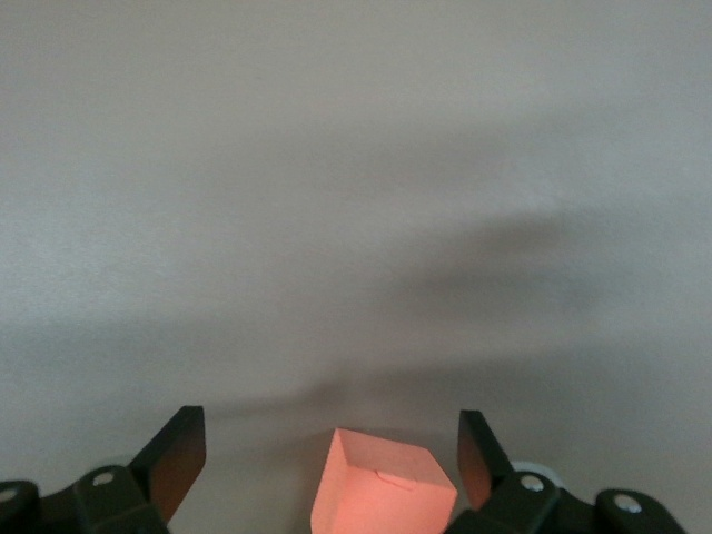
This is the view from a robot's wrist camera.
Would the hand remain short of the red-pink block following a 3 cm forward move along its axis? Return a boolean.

true

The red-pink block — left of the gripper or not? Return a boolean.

false

